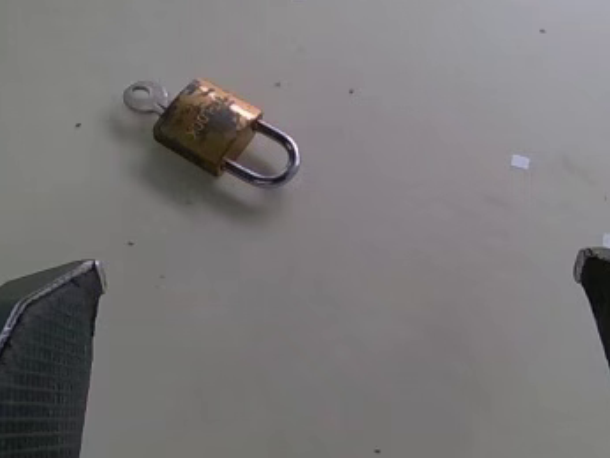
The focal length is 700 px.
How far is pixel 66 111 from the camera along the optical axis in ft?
0.719

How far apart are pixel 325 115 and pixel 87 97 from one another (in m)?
0.077

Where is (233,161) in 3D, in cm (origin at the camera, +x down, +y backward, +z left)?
(-2.1, -21.5, 2.2)

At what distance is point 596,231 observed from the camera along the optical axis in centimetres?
21.6

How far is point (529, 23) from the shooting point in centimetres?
26.8

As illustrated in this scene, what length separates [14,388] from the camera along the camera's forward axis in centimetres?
6.9

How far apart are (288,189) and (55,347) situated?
5.43 inches

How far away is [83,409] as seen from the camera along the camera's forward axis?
0.299 ft

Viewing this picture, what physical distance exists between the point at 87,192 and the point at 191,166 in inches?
1.27

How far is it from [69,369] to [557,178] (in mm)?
183

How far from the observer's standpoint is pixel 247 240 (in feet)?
0.665

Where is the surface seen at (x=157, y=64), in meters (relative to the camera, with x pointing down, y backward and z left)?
(-0.055, -0.233, 0.049)

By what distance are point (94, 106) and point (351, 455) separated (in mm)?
135

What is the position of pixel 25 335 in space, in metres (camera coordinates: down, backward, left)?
(0.011, -0.072, 0.030)

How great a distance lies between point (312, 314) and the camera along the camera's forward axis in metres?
0.190

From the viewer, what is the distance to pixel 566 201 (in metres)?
0.222

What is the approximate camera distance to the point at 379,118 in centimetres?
23.2
